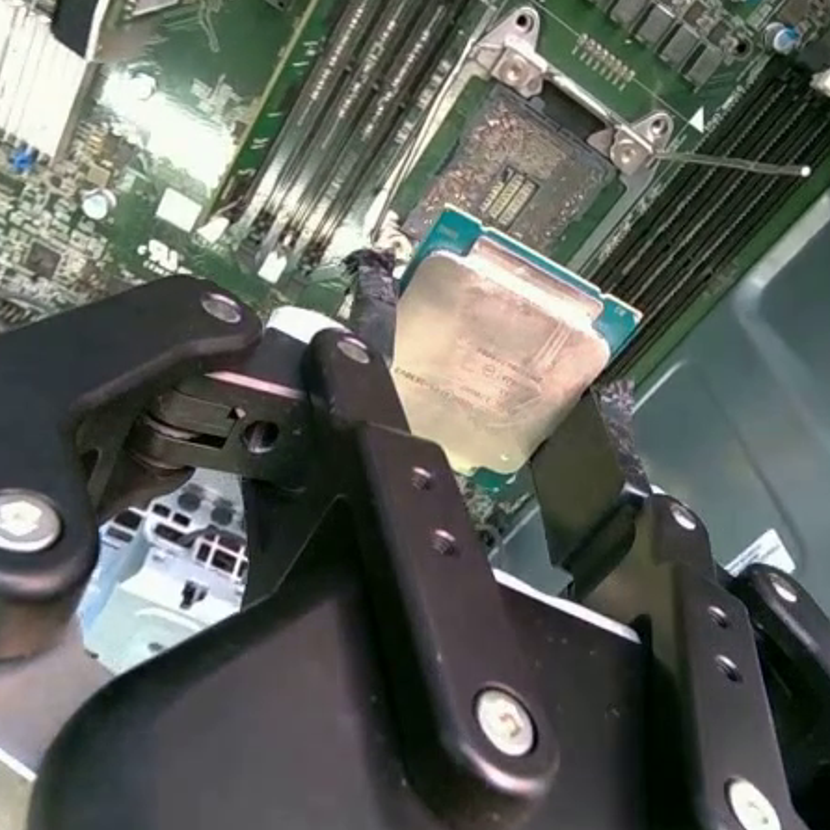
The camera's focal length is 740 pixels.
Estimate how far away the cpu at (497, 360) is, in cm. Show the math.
Physical size ≈ 4.1 cm
Opposite edges: (397, 301), (572, 404)
Size in the image = √((572 - 397)² + (404 - 301)²) = 203 px
Depth = focal length × physical size / size in the image = 740 × 4.1 / 203 = 14.9 cm
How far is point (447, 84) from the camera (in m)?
0.236
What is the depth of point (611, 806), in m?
0.068
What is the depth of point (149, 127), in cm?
24.6
